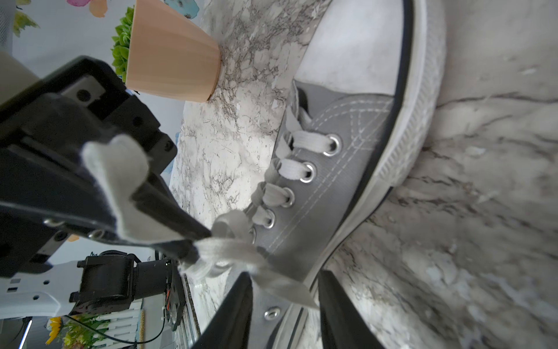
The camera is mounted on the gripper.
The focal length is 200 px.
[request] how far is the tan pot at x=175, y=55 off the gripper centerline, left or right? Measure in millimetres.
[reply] left by 159 millimeters
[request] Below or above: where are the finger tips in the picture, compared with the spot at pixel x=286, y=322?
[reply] above
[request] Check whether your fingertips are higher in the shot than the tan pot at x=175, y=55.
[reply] no
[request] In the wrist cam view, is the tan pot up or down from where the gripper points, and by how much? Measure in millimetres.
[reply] up by 105 millimeters
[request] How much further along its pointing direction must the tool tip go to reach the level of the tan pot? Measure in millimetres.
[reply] 268 millimeters
